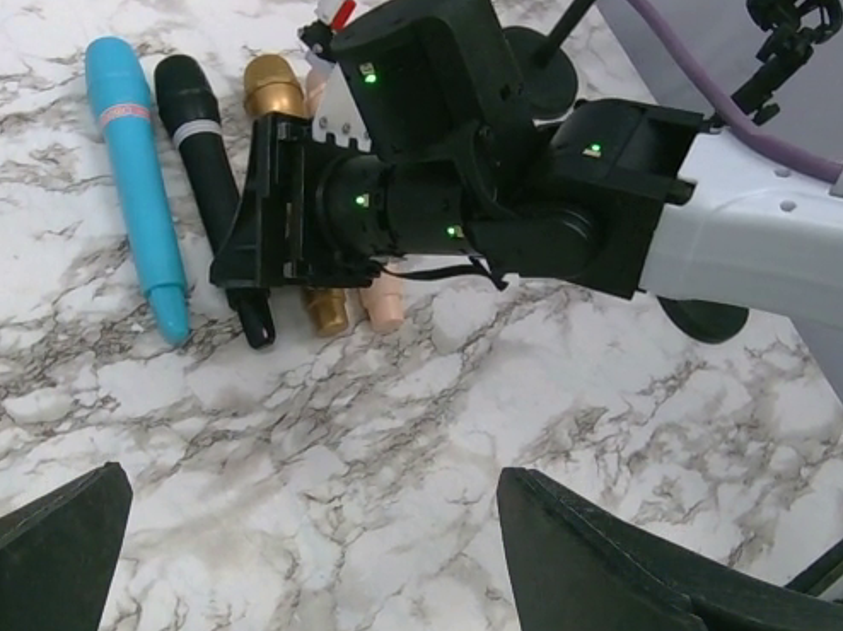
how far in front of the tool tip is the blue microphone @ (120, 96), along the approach Approx. 39 centimeters.
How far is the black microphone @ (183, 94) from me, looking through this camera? It's about 49 centimeters away.
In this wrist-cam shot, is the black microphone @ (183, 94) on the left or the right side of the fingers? Left, I think.
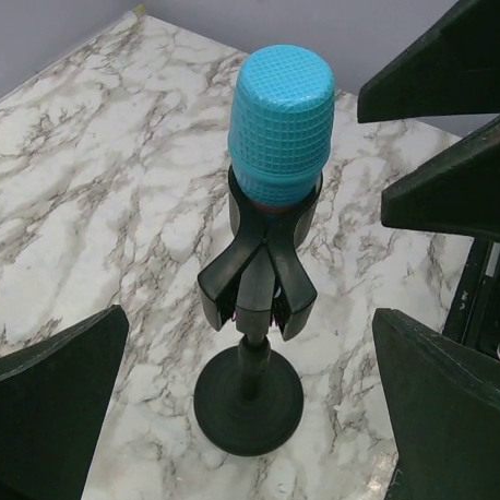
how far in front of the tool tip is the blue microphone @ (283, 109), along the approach Approx. 6 centimeters.
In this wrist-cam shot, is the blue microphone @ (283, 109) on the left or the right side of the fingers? Right, I think.
